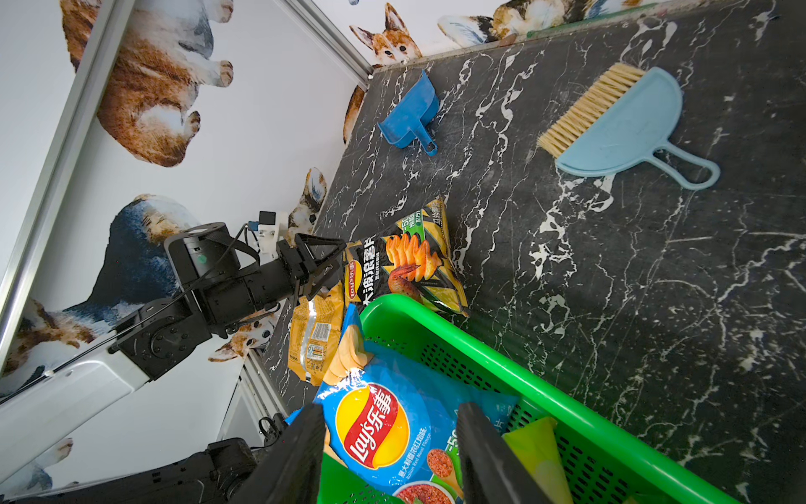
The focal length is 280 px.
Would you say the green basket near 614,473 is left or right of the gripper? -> right
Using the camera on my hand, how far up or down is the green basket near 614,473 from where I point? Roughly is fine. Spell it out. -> down: eighteen centimetres
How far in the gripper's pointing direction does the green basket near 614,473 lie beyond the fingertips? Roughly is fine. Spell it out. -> eight centimetres
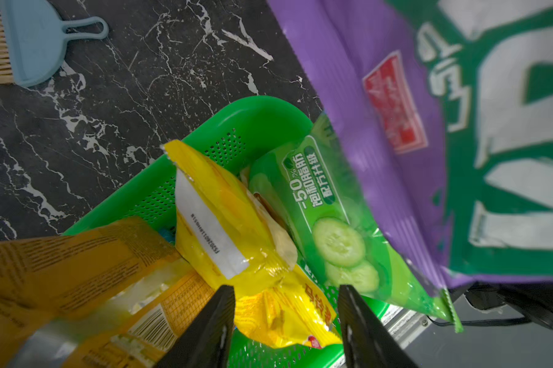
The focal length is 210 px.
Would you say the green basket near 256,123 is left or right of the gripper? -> left
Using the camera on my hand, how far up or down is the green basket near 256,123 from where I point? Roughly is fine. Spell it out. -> up: four centimetres
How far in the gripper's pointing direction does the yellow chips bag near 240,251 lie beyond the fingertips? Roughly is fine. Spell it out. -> two centimetres
